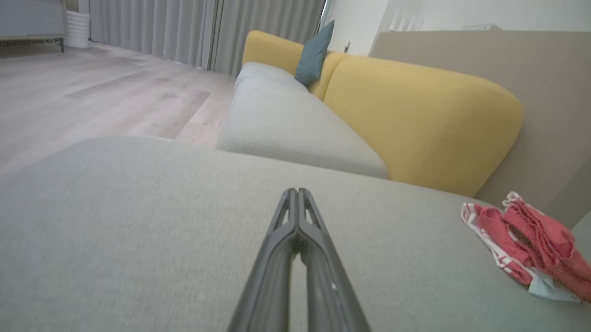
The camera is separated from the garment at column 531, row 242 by 34 cm.
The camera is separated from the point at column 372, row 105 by 100 cm.
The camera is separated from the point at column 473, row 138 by 65 cm.
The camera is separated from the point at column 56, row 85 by 136 cm.
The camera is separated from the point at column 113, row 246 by 21 cm.
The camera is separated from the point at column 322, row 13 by 319 cm.
